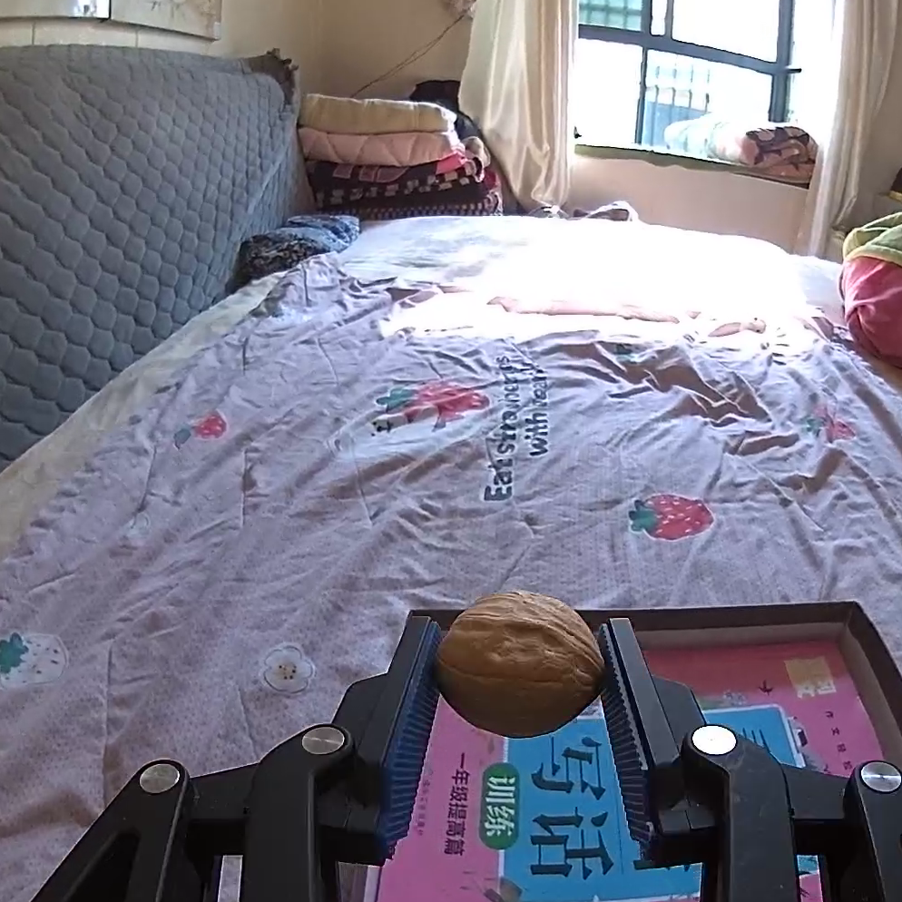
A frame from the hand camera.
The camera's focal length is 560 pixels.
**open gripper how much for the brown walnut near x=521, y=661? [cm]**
3.2 cm

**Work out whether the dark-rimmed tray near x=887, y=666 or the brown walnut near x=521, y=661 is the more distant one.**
The dark-rimmed tray

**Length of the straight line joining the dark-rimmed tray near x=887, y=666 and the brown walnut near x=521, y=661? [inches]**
12.3 in

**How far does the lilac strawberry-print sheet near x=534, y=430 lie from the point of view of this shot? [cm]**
54.7 cm

